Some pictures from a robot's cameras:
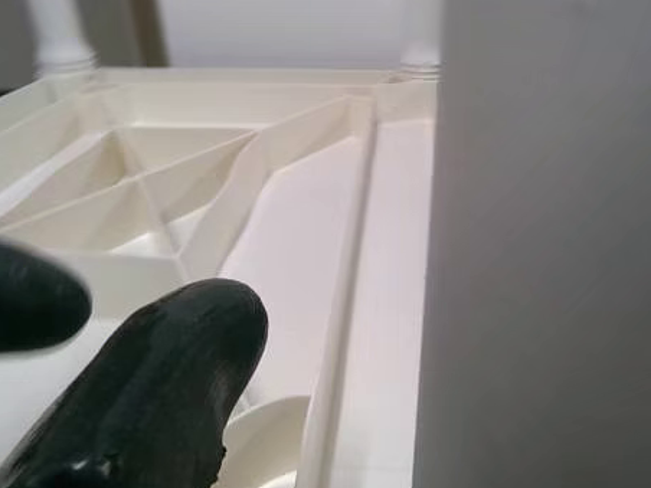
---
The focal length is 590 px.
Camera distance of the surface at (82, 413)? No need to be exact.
6 cm
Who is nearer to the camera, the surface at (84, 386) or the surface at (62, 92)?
the surface at (84, 386)
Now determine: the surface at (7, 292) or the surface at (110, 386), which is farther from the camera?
the surface at (7, 292)
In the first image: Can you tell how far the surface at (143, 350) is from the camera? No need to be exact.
7 cm
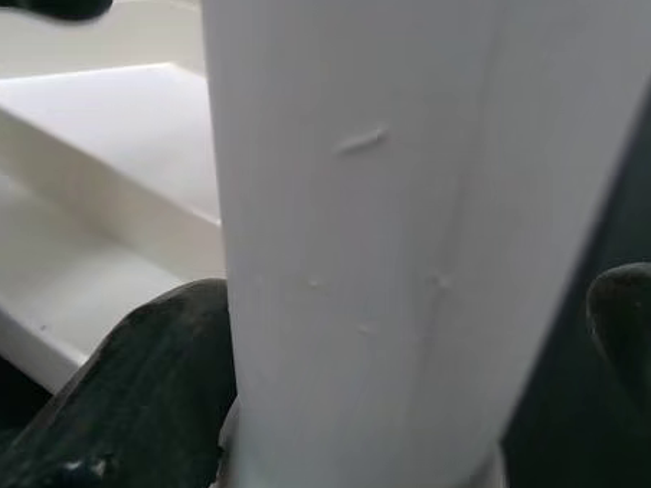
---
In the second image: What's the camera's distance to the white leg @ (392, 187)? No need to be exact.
5 cm
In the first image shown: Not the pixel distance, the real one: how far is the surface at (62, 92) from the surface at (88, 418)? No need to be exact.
51 cm
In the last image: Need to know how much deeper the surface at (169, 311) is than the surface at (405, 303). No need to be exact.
2 cm
